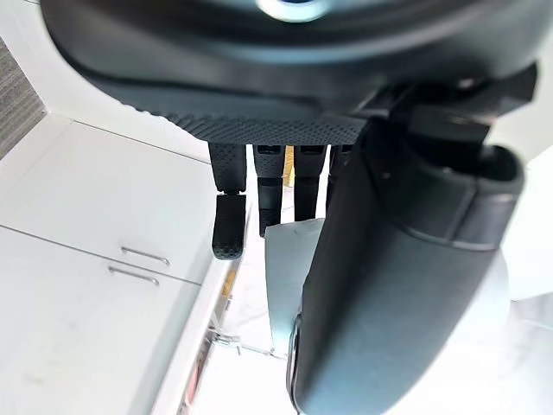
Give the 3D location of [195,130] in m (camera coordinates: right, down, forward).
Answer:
(-0.031, -0.030, 0.085)

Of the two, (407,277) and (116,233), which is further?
(116,233)

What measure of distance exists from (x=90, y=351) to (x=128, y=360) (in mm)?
94

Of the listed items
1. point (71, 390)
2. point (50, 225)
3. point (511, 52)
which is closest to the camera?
point (511, 52)

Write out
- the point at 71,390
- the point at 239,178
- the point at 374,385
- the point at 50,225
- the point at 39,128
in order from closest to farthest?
the point at 374,385 → the point at 239,178 → the point at 71,390 → the point at 50,225 → the point at 39,128

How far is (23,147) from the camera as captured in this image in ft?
2.736

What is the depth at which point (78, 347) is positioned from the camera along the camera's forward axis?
24.43 inches

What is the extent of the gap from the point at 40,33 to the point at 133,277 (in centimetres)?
69.5

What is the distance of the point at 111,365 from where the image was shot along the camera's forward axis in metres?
0.617

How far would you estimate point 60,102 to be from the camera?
0.854 m

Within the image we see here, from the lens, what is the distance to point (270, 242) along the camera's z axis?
137 millimetres

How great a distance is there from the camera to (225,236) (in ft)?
0.445

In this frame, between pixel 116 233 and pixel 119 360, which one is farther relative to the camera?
pixel 116 233

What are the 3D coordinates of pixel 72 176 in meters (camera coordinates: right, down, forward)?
(-0.697, -0.139, 0.824)

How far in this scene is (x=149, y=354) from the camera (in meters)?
0.642

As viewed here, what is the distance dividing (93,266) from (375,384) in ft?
2.835

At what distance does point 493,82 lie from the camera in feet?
0.145

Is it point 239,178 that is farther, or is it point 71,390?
point 71,390

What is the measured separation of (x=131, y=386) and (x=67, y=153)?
2.499ft

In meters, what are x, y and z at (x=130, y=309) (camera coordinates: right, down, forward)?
(-0.420, 0.235, 0.683)

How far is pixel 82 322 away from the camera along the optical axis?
2.118 ft

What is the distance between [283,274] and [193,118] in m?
0.085

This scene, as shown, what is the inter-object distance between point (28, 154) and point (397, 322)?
119.1cm
